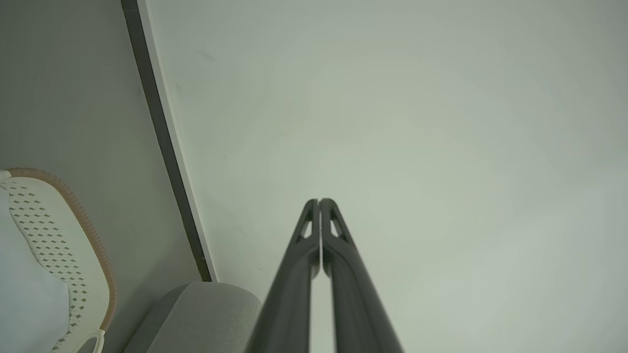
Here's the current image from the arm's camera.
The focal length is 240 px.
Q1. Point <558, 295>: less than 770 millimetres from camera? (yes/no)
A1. no

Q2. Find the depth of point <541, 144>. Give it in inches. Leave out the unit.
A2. 27.1

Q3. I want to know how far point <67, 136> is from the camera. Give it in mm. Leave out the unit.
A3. 454

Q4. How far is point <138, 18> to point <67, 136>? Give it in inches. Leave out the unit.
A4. 13.4

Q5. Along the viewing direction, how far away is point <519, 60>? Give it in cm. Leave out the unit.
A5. 58.8

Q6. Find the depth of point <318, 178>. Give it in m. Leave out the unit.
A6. 0.771

